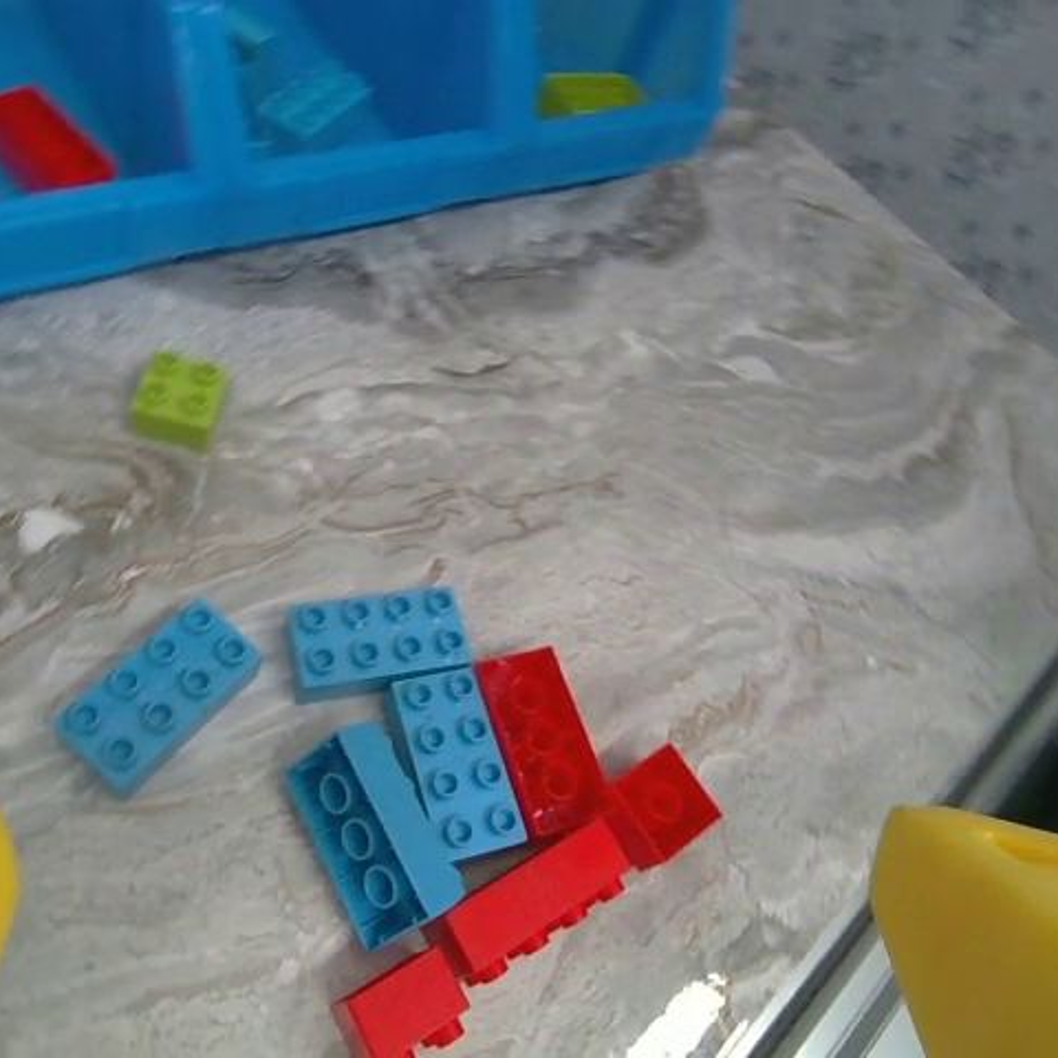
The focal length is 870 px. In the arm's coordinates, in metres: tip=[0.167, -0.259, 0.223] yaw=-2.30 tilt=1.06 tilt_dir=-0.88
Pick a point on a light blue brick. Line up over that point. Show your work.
Light blue brick: at (133, 721)
Spot straight below the gripper: (265, 1015)
Offset right in the picture ≈ -0.053 m
Offset up in the picture ≈ 0.080 m
Picture right, in the arm's axes = (cos(yaw), sin(yaw)) = (cos(-2.30), sin(-2.30)) = (-0.666, -0.746)
Picture up, in the arm's axes = (-sin(yaw), cos(yaw)) = (0.746, -0.666)
Move = offset right · picture right + offset up · picture up = -0.053 · (-0.666, -0.746) + 0.080 · (0.746, -0.666) = (0.095, -0.014) m
Target = tip + move = (0.167, -0.259) + (0.095, -0.014) = (0.262, -0.273) m
Length of the move = √(0.095² + (-0.014)²) = 0.096 m
Already lined up (within 0.02 m)? 0.096 ≥ 0.02, so no
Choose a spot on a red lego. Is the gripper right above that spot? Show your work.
Red lego: at (558, 781)
Spot straight below the gripper: (265, 1015)
Offset right in the picture ≈ 0.092 m
Offset up in the picture ≈ 0.074 m
Picture right, in the arm's axes = (cos(yaw), sin(yaw)) = (cos(-2.30), sin(-2.30)) = (-0.666, -0.746)
Picture up, in the arm's axes = (-sin(yaw), cos(yaw)) = (0.746, -0.666)
Move = offset right · picture right + offset up · picture up = 0.092 · (-0.666, -0.746) + 0.074 · (0.746, -0.666) = (-0.006, -0.118) m
Target = tip + move = (0.167, -0.259) + (-0.006, -0.118) = (0.161, -0.377) m
Length of the move = √((-0.006)² + (-0.118)²) = 0.118 m
Lined up (within 0.02 m)? 0.118 ≥ 0.02, so no
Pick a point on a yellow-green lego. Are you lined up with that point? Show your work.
Yellow-green lego: at (177, 406)
Spot straight below the gripper: (265, 1015)
Offset right in the picture ≈ -0.060 m
Offset up in the picture ≈ 0.209 m
Picture right, in the arm's axes = (cos(yaw), sin(yaw)) = (cos(-2.30), sin(-2.30)) = (-0.666, -0.746)
Picture up, in the arm's axes = (-sin(yaw), cos(yaw)) = (0.746, -0.666)
Move = offset right · picture right + offset up · picture up = -0.060 · (-0.666, -0.746) + 0.209 · (0.746, -0.666) = (0.196, -0.094) m
Target = tip + move = (0.167, -0.259) + (0.196, -0.094) = (0.363, -0.353) m
Length of the move = √(0.196² + (-0.094)²) = 0.217 m
Lined up (within 0.02 m)? 0.217 ≥ 0.02, so no
